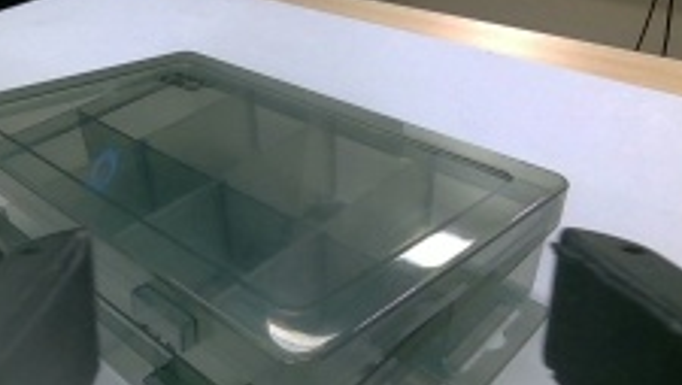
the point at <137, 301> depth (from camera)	18 centimeters.
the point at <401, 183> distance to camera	23 centimeters.
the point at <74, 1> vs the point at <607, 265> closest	The point at <607, 265>.
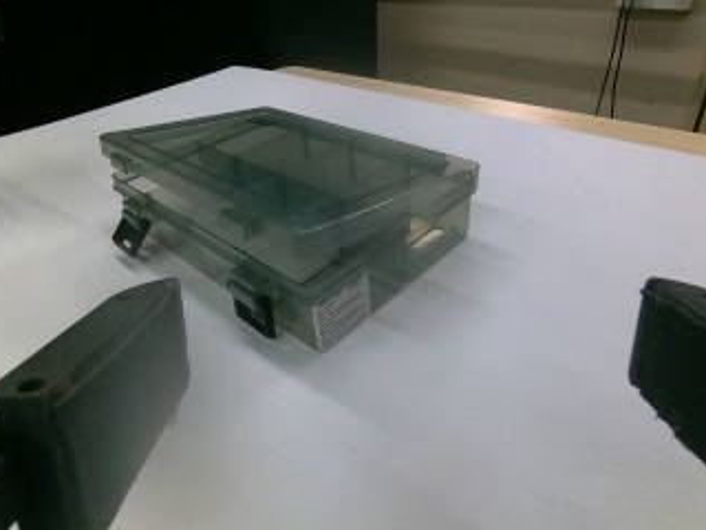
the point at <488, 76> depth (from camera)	156 centimeters.
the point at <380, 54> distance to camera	177 centimeters.
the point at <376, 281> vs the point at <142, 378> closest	The point at <142, 378>.
